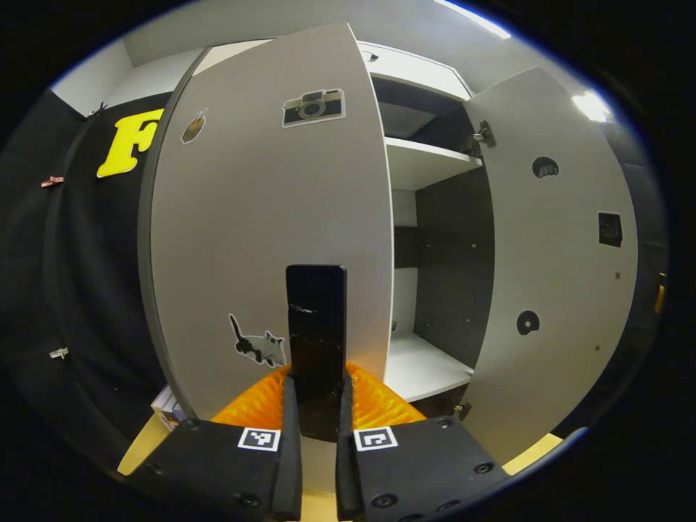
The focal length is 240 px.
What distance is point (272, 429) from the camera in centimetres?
6.0

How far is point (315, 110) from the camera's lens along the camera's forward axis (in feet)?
0.481

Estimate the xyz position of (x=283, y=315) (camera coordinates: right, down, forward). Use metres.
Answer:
(-0.044, 0.043, 0.154)

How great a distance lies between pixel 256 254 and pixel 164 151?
5.35 inches

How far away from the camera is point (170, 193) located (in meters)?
0.131

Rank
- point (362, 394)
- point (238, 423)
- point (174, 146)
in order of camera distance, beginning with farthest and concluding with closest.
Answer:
point (174, 146) → point (362, 394) → point (238, 423)

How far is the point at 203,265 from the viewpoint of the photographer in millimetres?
145

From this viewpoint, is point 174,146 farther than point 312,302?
Yes

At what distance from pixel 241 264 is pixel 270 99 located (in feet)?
0.505

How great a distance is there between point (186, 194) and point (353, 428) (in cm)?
18.5

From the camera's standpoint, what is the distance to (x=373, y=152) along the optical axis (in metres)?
0.146

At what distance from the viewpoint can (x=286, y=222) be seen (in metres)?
0.149

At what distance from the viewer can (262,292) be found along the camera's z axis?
0.151m

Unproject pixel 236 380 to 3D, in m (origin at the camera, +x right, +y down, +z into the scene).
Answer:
(-0.088, 0.111, 0.153)

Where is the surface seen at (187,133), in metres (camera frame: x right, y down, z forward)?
(-0.126, -0.121, 0.130)

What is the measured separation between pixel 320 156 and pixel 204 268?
122 millimetres

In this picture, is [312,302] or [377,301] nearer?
[312,302]

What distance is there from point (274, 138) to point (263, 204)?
60mm

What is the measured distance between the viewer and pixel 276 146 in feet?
0.476

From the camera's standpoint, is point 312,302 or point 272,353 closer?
point 312,302

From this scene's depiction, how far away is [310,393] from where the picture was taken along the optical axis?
10.5 cm

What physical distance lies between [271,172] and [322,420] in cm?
18.4

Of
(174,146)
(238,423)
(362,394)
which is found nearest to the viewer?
(238,423)
